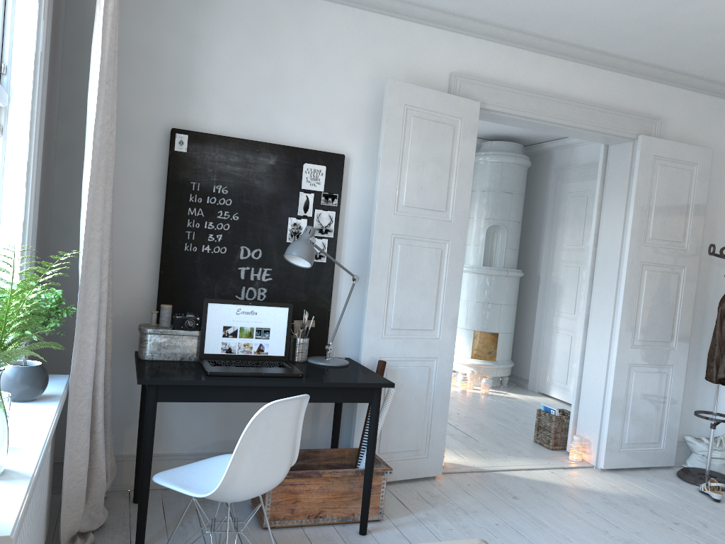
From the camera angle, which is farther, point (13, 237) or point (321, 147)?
point (321, 147)

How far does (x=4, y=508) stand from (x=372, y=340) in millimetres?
2413

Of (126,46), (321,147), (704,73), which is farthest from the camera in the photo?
(704,73)

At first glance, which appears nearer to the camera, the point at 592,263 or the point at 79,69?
the point at 79,69

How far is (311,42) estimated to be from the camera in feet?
11.5

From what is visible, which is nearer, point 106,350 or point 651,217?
point 106,350

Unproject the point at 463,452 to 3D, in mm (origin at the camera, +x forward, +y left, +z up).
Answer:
(4545, -730, -1221)

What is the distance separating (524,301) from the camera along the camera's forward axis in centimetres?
742

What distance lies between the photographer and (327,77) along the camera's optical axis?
3556 mm

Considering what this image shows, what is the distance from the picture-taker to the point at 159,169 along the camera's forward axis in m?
3.28

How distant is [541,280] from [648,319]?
2646 millimetres

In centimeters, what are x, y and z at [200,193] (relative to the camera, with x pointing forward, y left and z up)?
(330, 85, 48)

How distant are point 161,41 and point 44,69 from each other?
3.14 ft

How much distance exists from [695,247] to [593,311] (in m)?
0.85

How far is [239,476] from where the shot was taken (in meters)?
2.21

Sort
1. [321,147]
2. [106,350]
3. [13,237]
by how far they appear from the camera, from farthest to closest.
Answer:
1. [321,147]
2. [106,350]
3. [13,237]

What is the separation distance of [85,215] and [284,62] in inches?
59.5

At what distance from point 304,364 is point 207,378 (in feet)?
2.17

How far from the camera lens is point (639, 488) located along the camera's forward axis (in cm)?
413

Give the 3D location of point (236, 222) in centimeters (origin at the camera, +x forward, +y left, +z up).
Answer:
(338, 68, 33)

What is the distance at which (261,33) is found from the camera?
3407 mm

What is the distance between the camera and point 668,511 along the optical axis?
148 inches

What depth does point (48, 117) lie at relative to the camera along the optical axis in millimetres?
2761
